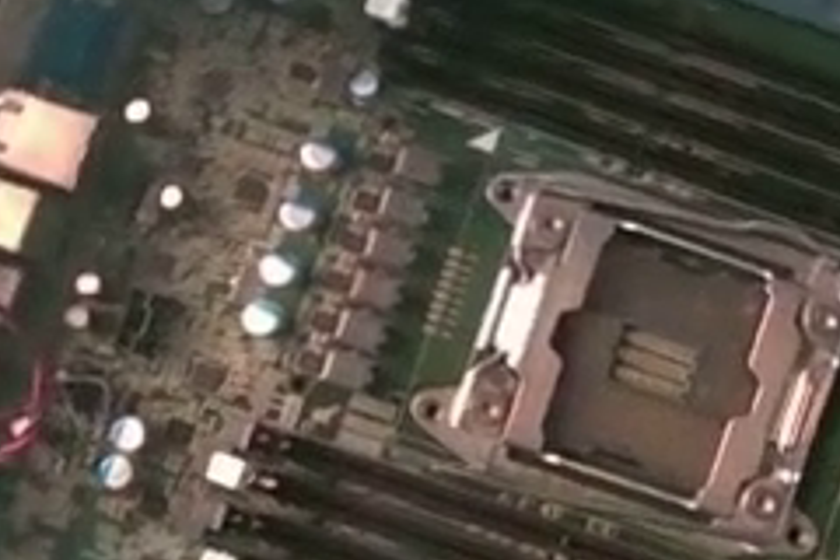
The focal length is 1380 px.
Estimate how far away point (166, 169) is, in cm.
33.7
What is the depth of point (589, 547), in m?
0.334
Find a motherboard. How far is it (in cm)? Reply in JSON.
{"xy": [575, 369], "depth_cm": 33.7}
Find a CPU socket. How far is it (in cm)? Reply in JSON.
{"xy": [659, 341], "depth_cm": 33.8}
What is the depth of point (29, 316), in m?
0.332
